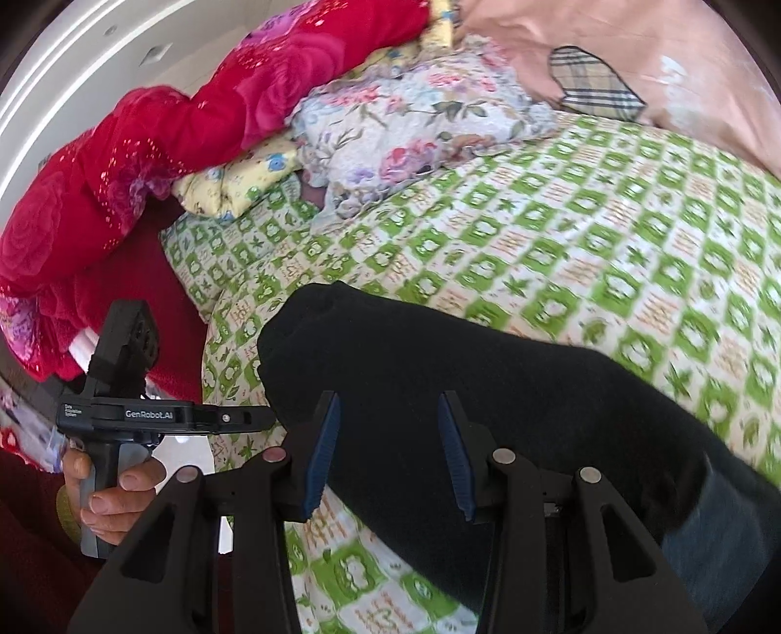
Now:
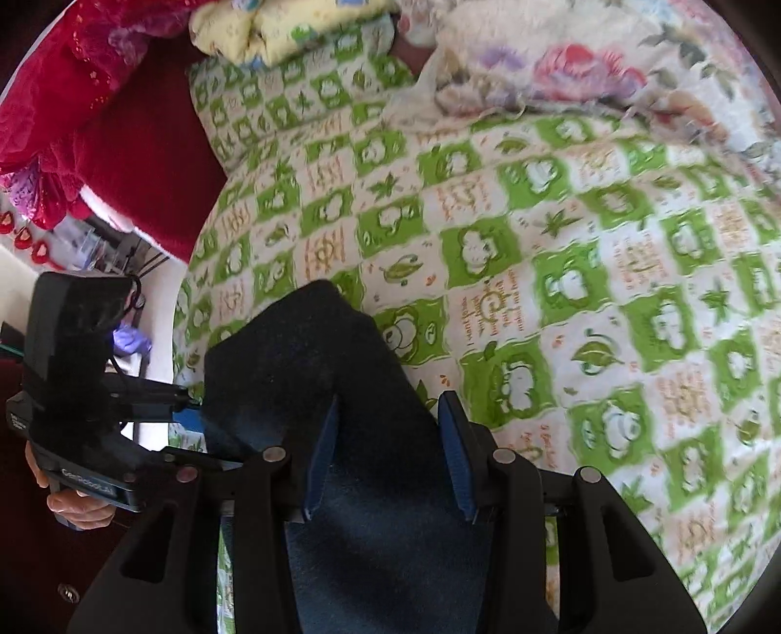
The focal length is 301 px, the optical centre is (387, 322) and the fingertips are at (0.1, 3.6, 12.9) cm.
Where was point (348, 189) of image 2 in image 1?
[308, 270]
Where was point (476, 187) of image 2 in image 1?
[371, 236]
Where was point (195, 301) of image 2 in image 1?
[222, 369]
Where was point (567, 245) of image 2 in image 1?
[419, 232]
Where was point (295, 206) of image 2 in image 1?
[279, 290]
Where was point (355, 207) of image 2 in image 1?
[316, 273]
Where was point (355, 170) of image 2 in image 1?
[308, 261]
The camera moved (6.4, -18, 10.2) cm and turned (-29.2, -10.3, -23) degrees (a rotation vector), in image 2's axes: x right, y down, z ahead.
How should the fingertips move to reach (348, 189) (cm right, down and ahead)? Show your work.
Match in image 1: (308, 270)
Lens distortion: small
Without the rotation = (308, 270) rotated by (29.2, 10.3, 23) degrees = (419, 61)
Disparity in y = 61 - 189 = -128 px
Pixels from centre = 61 - 322 = -261 px
Depth = (focal length · move down - pixels from centre · move ahead) / disparity = (301 · (-18) - (-261) · 10.2) / (-128) = (-5418 - (-2662.2)) / (-128) = -2755.8 / (-128) = 21.5 cm
Right of the camera ≈ -3.0 cm
Down from the camera ≈ -10.3 cm
From the fingertips = (right, down, depth) - fingertips = (-3.0, -10.3, 21.5) - (0.1, 3.6, 12.9) = (-3.1, -13.9, 8.6) cm
Between the fingers? no
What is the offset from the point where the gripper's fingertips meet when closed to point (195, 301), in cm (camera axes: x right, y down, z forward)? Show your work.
Match in image 1: (222, 369)
Lens distortion: significant, but it mostly cancels in the depth
Without the rotation = (222, 369) rotated by (29.2, 10.3, 23) degrees = (300, 155)
Disparity in y = 155 - 301 = -146 px
Pixels from centre = 155 - 322 = -167 px
Depth = (focal length · move down - pixels from centre · move ahead) / disparity = (301 · (-18) - (-167) · 10.2) / (-146) = (-5418 - (-1703.4)) / (-146) = -3714.6 / (-146) = 25.4 cm
Right of the camera ≈ -18.9 cm
Down from the camera ≈ -2.1 cm
From the fingertips = (right, down, depth) - fingertips = (-18.9, -2.1, 25.4) - (0.1, 3.6, 12.9) = (-19.0, -5.7, 12.5) cm
Between the fingers? no
